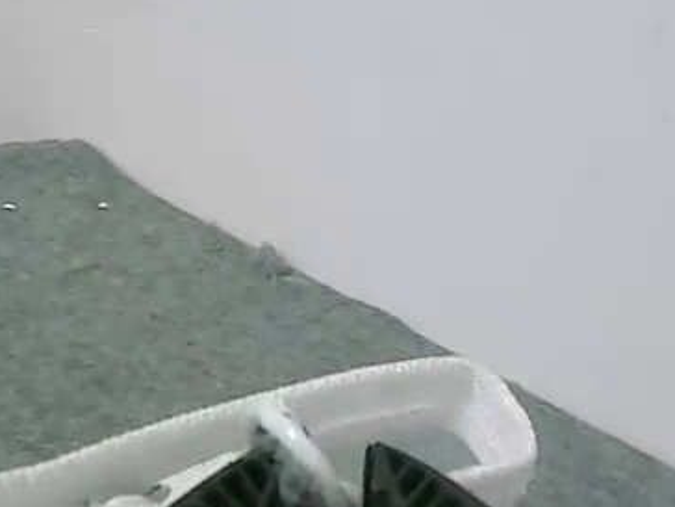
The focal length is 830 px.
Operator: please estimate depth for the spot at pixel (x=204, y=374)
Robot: approximately 465 millimetres
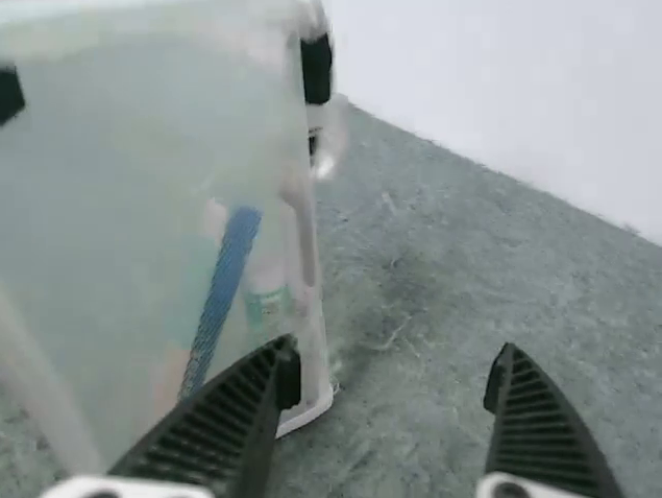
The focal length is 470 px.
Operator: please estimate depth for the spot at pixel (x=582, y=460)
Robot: approximately 74 millimetres
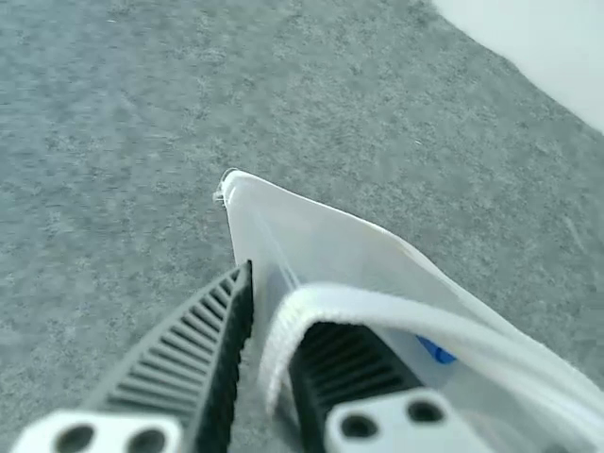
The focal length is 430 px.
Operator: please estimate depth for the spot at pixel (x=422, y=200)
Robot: approximately 329 millimetres
